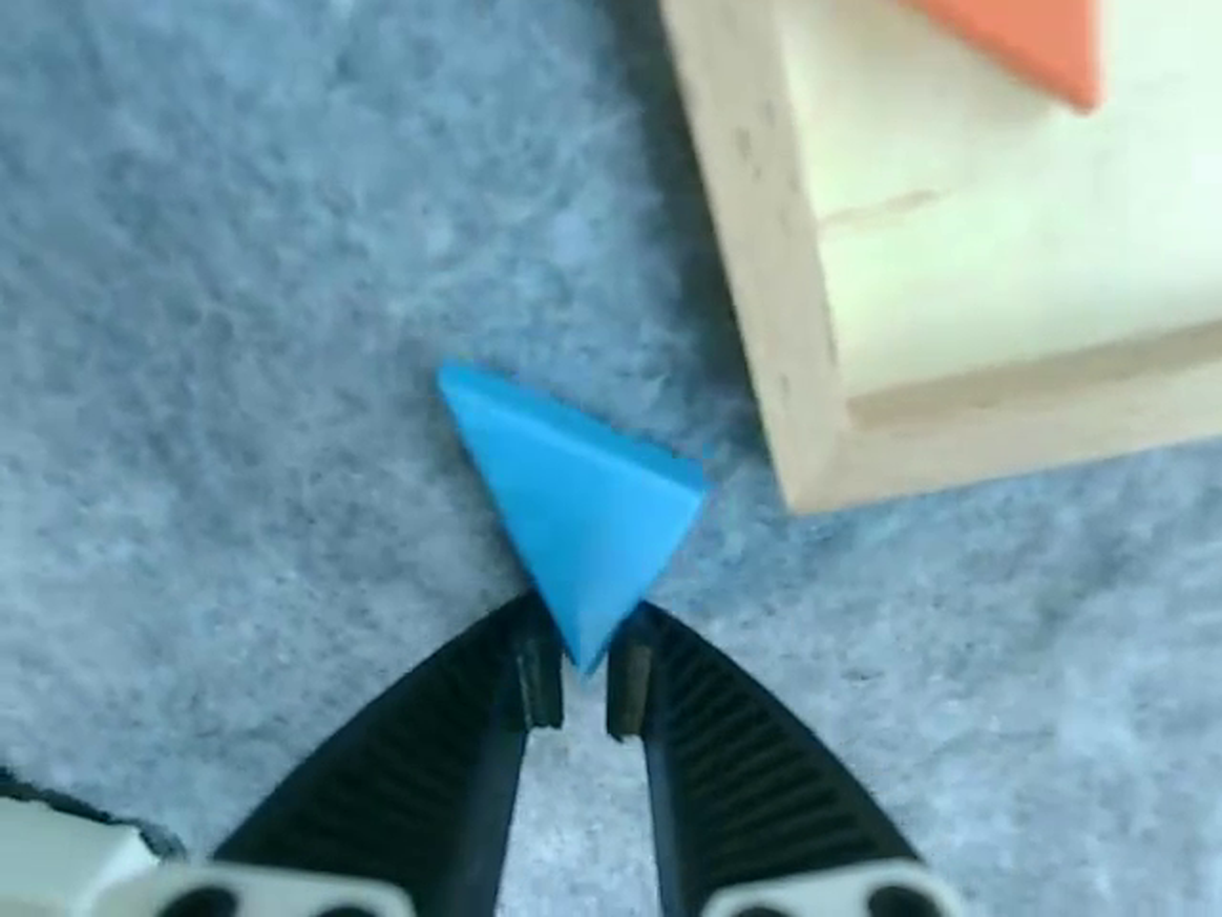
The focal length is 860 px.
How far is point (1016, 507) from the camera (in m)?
0.105
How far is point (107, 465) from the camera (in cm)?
11.4
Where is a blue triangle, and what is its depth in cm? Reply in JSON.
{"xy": [573, 499], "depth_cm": 10.0}
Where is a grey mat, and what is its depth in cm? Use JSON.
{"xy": [230, 289], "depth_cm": 10.1}
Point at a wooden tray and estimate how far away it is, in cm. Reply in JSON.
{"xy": [764, 289], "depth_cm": 8.7}
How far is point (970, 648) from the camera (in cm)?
11.5
